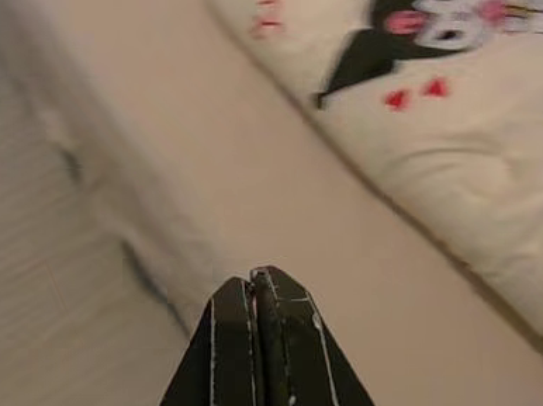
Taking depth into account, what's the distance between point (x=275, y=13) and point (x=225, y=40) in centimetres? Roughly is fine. around 9 cm
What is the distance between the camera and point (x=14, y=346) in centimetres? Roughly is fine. around 88 cm
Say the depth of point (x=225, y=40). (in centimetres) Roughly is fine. around 69 cm
